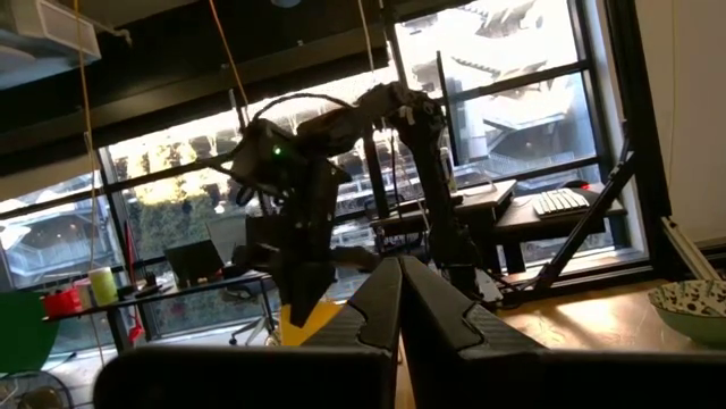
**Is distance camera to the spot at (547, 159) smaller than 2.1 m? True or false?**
false

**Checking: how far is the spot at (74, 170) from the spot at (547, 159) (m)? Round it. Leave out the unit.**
4.5

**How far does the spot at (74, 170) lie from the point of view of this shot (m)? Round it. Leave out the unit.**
3.5

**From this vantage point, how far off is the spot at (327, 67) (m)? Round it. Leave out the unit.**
3.3

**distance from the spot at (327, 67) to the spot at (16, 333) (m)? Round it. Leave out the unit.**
3.6

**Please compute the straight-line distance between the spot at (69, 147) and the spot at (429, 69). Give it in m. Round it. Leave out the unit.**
3.5

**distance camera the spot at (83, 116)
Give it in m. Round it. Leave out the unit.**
3.4

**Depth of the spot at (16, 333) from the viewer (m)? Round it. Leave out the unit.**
3.2

